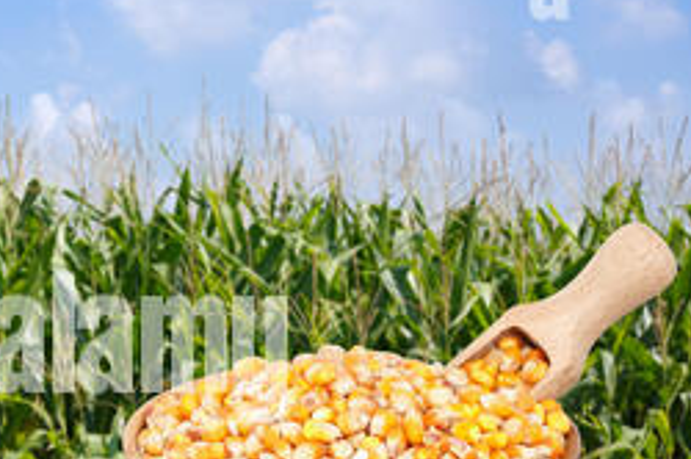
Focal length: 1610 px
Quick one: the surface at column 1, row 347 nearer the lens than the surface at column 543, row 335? Nope
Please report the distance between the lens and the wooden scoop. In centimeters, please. 75.0 cm
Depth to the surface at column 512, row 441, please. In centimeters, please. 66.3 cm
